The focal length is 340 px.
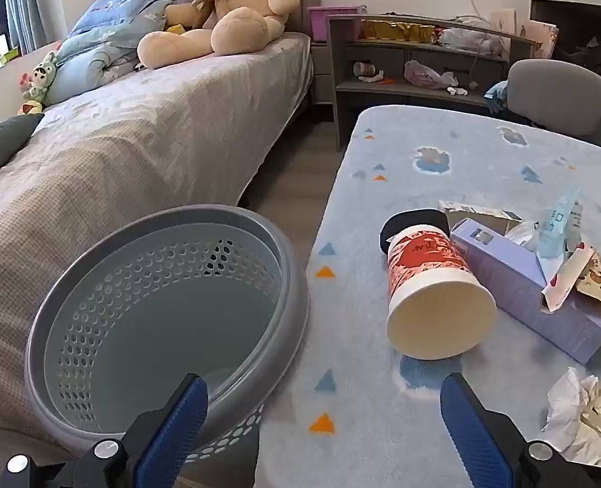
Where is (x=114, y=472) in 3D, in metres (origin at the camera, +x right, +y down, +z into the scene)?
(-0.046, 0.051, 0.059)

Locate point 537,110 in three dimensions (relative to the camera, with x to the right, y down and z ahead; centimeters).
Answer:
(67.9, -43.0, 78.7)

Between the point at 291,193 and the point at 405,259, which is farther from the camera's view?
the point at 291,193

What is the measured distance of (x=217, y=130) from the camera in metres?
0.859

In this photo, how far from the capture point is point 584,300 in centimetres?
18.2

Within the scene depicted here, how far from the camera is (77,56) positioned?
125.0 centimetres

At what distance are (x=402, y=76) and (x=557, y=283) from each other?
1.492 meters

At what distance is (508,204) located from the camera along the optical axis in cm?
35.1

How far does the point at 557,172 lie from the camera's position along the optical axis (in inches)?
16.32

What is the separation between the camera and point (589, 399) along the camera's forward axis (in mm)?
140

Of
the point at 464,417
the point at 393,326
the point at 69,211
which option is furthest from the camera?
the point at 69,211

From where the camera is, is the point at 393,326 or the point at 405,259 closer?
the point at 393,326

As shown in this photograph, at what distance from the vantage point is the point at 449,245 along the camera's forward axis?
0.226 m

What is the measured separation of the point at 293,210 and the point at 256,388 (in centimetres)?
97.6

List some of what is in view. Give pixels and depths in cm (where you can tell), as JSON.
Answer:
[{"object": "shelf", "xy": [423, 61]}, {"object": "bed", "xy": [99, 167], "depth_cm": 51.5}, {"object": "chair", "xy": [560, 95], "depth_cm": 70.7}, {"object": "basket", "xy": [166, 307], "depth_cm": 40.0}]

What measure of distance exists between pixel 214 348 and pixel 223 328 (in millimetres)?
40

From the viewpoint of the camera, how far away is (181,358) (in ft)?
1.430

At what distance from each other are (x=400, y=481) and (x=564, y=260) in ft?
0.602
